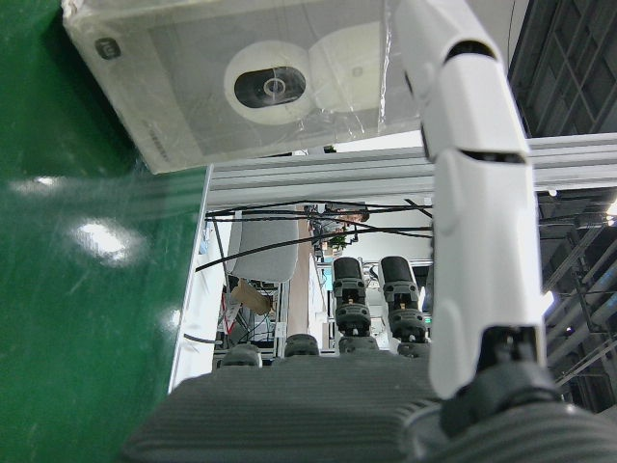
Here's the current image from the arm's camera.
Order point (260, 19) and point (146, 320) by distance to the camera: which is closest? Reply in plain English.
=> When point (260, 19) and point (146, 320) are compared by distance to the camera, the closer is point (260, 19).
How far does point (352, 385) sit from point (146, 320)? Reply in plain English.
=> The vector from point (146, 320) to point (352, 385) has a length of 19.0 centimetres.
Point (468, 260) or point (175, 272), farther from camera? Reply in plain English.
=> Checking point (468, 260) against point (175, 272), the farther from the camera turns out to be point (175, 272).
